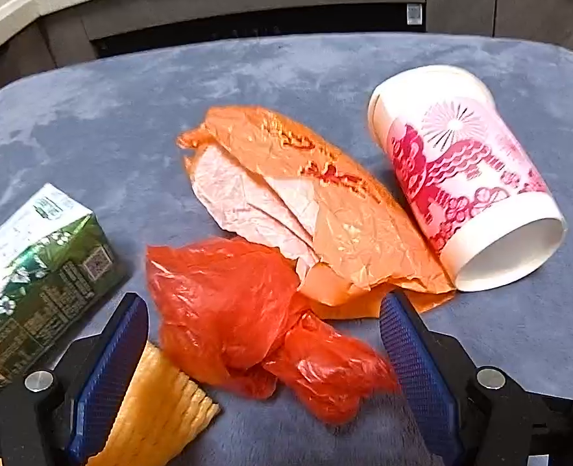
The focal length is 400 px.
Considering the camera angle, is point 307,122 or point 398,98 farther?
point 307,122

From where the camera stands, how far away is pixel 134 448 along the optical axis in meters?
0.11

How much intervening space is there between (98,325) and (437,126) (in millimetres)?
169

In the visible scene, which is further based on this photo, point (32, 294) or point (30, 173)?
point (30, 173)

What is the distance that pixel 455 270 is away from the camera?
0.14 metres

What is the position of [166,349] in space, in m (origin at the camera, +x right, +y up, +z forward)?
(-0.040, -0.040, 0.129)

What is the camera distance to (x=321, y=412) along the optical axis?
10.8 cm

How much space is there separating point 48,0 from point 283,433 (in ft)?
2.50

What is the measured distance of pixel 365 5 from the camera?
1.773ft

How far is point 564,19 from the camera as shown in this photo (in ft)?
1.57

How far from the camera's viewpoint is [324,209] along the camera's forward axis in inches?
5.65

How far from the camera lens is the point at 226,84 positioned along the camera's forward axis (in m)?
0.30

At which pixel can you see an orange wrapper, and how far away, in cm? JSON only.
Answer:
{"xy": [313, 204], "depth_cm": 14.3}

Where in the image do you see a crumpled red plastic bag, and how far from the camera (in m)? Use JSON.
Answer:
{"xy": [255, 326], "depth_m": 0.114}

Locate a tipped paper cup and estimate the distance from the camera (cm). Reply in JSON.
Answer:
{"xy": [463, 176], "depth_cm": 13.5}

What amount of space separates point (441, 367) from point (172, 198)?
0.572ft

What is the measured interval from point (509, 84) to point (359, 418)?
25.9 centimetres

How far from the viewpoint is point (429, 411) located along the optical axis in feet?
0.26

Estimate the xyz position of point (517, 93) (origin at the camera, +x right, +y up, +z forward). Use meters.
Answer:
(0.173, 0.099, 0.250)

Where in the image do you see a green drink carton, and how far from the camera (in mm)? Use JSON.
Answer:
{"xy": [15, 293], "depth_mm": 132}
